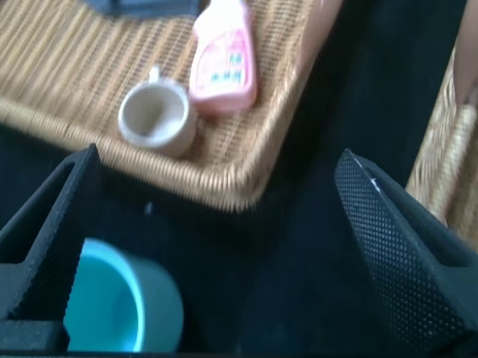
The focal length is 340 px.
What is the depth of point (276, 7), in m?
0.301
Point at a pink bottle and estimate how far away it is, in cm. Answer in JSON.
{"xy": [223, 77], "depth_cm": 25.6}
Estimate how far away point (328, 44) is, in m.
0.288
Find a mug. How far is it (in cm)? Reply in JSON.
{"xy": [157, 119], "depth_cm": 26.8}
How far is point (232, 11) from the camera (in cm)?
27.3
